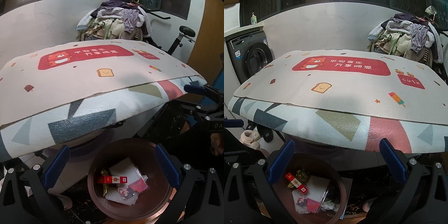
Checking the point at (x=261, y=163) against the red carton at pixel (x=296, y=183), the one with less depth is the point at (x=261, y=163).
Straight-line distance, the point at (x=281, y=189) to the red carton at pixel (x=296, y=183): 9.8 cm.
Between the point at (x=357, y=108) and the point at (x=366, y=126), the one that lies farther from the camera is the point at (x=357, y=108).
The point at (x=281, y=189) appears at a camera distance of 28.9 cm.
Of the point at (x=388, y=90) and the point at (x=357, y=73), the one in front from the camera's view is the point at (x=388, y=90).
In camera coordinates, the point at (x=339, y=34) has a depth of 98.7 cm.
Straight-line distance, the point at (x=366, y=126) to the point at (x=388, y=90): 13.3 cm.
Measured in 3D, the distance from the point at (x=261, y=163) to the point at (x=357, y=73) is 32.1 cm.
